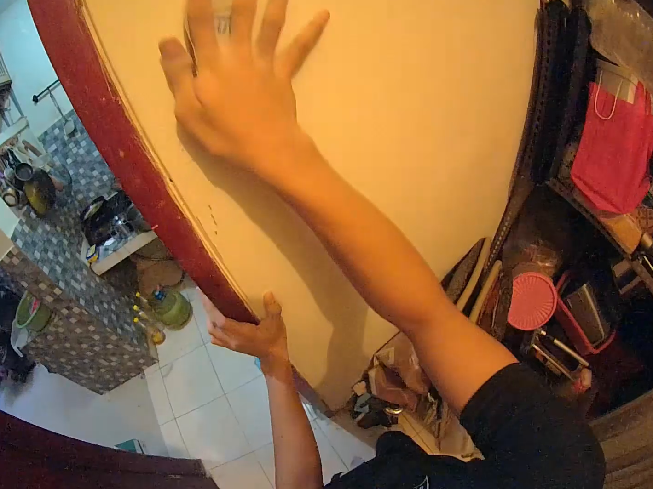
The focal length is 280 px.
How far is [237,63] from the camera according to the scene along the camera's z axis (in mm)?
171

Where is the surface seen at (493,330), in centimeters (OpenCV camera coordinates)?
(47.5, 23.3, 66.5)

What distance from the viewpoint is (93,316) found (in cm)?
116.8

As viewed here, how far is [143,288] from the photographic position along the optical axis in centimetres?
167.9

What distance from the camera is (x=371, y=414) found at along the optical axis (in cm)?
109.7

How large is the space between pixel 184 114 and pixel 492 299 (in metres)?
0.877

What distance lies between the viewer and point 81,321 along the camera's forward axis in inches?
42.89

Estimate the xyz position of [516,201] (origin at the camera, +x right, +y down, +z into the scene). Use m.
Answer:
(0.655, -0.150, 0.805)

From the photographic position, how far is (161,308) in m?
1.716

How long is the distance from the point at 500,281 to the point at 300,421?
0.714 metres

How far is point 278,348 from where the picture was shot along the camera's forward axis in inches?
16.18

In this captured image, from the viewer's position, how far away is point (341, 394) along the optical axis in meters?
1.230

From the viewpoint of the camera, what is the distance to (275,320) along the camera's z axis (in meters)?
0.404

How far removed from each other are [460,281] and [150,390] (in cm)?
194.6

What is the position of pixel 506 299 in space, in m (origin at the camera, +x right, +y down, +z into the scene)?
(0.542, 0.157, 0.708)

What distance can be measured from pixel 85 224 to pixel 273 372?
1.878m
